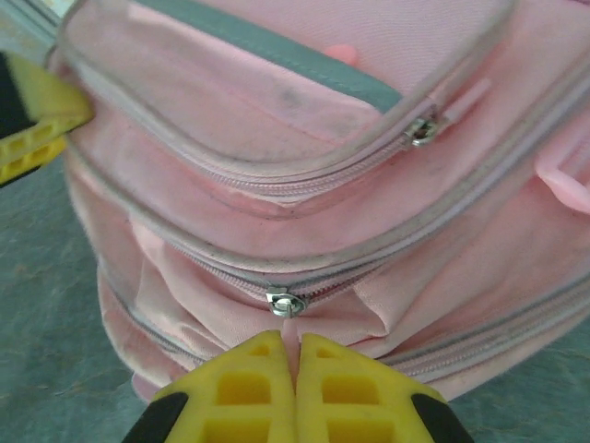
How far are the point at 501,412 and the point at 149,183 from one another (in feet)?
0.632

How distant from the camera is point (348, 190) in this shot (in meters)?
0.120

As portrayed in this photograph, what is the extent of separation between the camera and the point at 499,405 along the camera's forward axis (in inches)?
6.77

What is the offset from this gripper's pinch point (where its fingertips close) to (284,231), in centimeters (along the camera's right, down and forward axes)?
(-0.5, -3.1, 3.0)

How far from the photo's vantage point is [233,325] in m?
0.130

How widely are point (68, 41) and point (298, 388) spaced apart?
20.8 centimetres

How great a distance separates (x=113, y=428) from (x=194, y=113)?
0.246 m

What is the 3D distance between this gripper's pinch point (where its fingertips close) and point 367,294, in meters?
0.034

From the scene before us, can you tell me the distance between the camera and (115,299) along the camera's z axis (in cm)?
18.3

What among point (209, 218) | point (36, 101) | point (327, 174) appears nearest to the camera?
point (327, 174)

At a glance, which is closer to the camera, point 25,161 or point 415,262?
point 415,262

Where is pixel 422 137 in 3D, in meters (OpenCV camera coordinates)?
(0.038, -0.025, 0.110)

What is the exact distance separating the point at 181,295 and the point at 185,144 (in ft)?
0.191

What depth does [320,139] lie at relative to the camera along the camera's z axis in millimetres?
118

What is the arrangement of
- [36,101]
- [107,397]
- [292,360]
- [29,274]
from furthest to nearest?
[29,274], [107,397], [36,101], [292,360]

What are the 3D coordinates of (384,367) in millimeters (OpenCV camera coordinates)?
(17, 30, 73)

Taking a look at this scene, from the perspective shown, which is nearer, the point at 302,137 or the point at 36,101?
the point at 302,137

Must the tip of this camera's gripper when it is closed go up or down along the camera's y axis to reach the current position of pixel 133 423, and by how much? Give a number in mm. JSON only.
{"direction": "down", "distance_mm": 111}

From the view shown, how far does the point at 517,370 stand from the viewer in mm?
174

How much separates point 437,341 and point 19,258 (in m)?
0.452

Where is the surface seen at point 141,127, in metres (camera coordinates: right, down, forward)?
(-0.065, -0.038, 0.149)

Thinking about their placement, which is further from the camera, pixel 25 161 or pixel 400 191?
pixel 25 161

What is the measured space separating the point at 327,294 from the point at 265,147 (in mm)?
54

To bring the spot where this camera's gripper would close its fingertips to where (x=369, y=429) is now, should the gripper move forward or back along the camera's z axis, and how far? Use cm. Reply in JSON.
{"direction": "back", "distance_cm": 3.4}

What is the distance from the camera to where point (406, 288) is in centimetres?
11.7

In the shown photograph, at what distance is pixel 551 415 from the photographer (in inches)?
6.41

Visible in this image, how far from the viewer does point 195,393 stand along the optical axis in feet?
0.210
